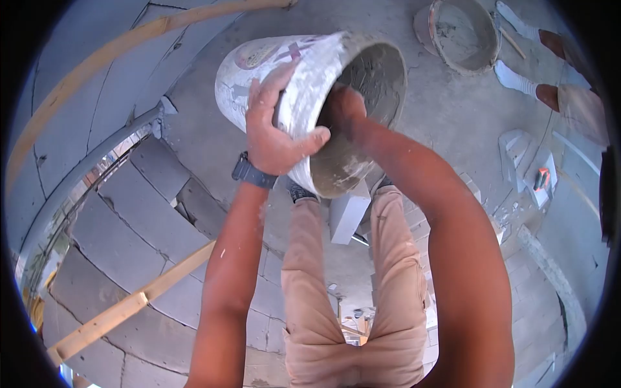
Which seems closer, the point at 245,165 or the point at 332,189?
the point at 245,165

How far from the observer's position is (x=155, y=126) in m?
0.630

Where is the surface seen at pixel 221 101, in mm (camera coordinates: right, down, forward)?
(-213, -229, 404)

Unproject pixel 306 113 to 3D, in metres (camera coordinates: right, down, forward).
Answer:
(-0.005, -0.100, 0.226)

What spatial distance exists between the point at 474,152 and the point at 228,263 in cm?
103.4

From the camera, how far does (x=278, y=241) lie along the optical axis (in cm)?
114.2

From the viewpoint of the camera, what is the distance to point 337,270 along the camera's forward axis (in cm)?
130.1

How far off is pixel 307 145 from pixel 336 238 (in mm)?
588

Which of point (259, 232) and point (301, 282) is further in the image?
point (301, 282)

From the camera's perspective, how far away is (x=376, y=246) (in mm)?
696

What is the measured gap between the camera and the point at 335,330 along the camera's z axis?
0.467 m

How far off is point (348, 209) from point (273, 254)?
2.141 ft

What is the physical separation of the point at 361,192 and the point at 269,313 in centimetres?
75.9

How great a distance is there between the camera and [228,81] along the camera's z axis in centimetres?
34.8

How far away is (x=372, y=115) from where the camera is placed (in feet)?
1.499

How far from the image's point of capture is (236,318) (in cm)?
25.0

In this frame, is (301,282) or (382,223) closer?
(301,282)

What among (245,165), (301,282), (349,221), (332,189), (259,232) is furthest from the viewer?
(349,221)

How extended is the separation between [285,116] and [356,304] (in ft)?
6.473

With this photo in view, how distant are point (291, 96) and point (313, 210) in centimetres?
57.9

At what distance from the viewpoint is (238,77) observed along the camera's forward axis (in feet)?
1.047

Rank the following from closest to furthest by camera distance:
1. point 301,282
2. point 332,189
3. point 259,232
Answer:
point 259,232 < point 332,189 < point 301,282

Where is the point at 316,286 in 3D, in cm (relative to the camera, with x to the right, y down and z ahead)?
(1.8, 26.0, 53.6)
